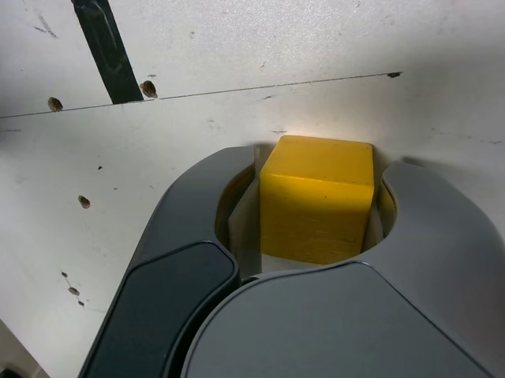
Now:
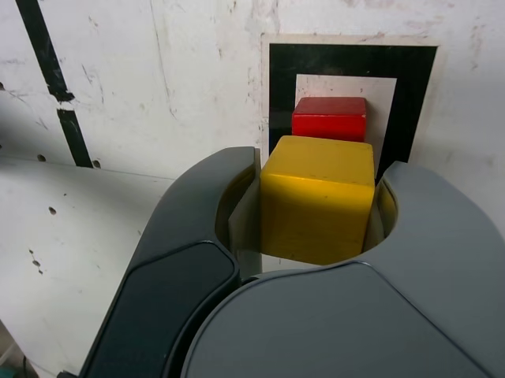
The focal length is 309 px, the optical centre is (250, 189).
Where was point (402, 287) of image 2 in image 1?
on the gripper
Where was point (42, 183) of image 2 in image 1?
[62, 153]
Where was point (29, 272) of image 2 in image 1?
[66, 305]
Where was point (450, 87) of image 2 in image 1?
out of view
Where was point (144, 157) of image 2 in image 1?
[239, 45]
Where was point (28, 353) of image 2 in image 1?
out of view
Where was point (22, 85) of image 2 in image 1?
out of view
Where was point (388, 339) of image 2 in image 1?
on the gripper
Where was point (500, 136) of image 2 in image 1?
out of view
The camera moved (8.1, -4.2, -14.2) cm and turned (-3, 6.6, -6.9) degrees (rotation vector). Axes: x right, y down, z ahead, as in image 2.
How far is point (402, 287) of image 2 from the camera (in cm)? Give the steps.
Same point in image 1: it moves with the camera, so can't triangulate
Depth ≈ 6.1 cm
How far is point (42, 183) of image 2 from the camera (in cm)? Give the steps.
Same point in image 1: (62, 153)
Lens distortion: small
With the camera's turn undone = (62, 153) rotated by (3, -6.6, 6.9) degrees = (15, 106)
Parallax in y = 106 − 183 = -77 px
Pixels from centre = 106 − 189 = -83 px
Depth = (focal length × move down − pixels from centre × move ahead) ÷ parallax = (309 × (-4.2) − (-83) × (-14.2)) ÷ (-77) = (-1297.8 − 1178.6) ÷ (-77) = -2476.4 ÷ (-77) = 32.2 cm
